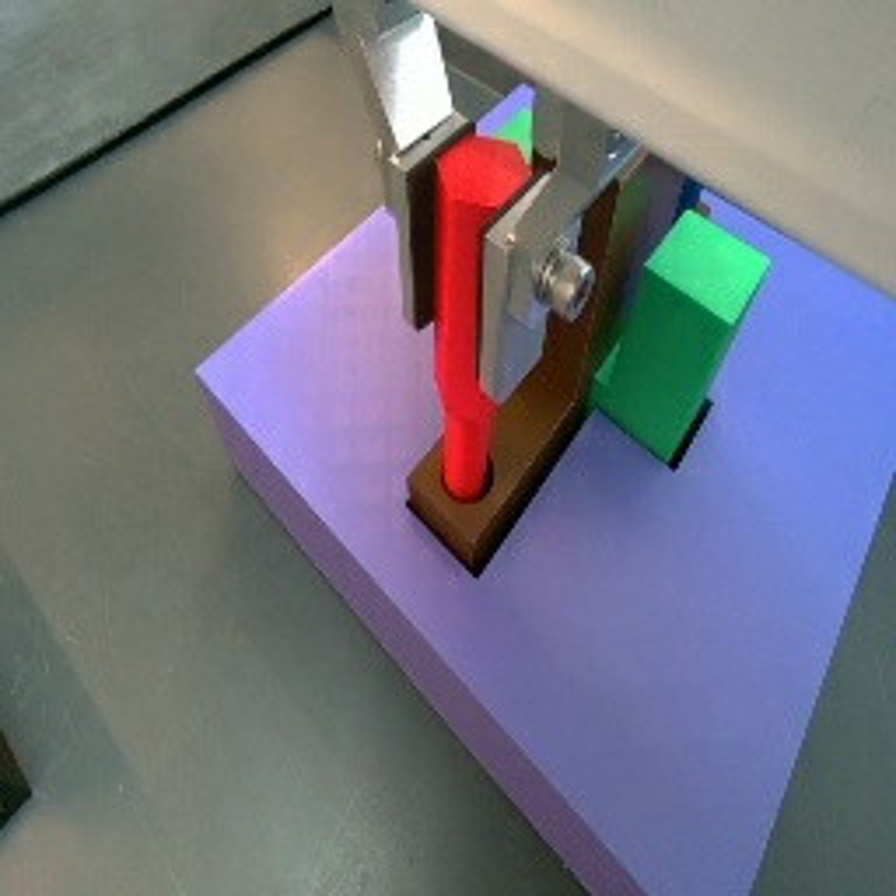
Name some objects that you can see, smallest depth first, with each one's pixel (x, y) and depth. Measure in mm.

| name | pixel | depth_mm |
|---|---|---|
| brown block | [628, 222] | 161 |
| green block | [691, 302] | 166 |
| purple board | [645, 652] | 172 |
| green block | [516, 131] | 203 |

